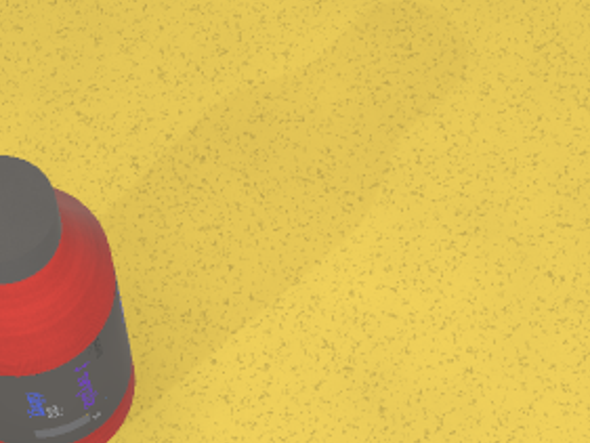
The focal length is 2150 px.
What distance is the bottle seen at [28, 313] from the camera at, in millimeters? A rough figure will do.
Answer: roughly 551 millimeters
If I'm looking through this camera, how far away is the surface at [166, 129], in millimeters? A rough figure will do.
Answer: roughly 680 millimeters
The surface at [540, 336] is it farther from camera than the surface at [43, 332]? Yes or no?
Answer: yes
the depth at the surface at [22, 290], in millimeters? A rough figure will do.
Answer: roughly 546 millimeters
300 millimeters — is the surface at [194, 286] closer than that to the camera? Yes or no?
Answer: no
